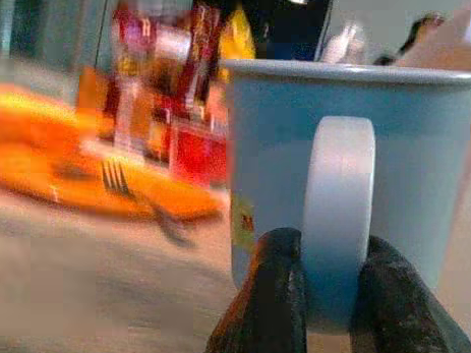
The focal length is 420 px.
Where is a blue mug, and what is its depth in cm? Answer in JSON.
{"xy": [352, 171], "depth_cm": 8.3}
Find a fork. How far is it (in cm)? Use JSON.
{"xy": [116, 179], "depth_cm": 45.1}
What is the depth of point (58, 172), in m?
0.416
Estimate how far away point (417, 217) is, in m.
0.118
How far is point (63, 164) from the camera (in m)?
0.451
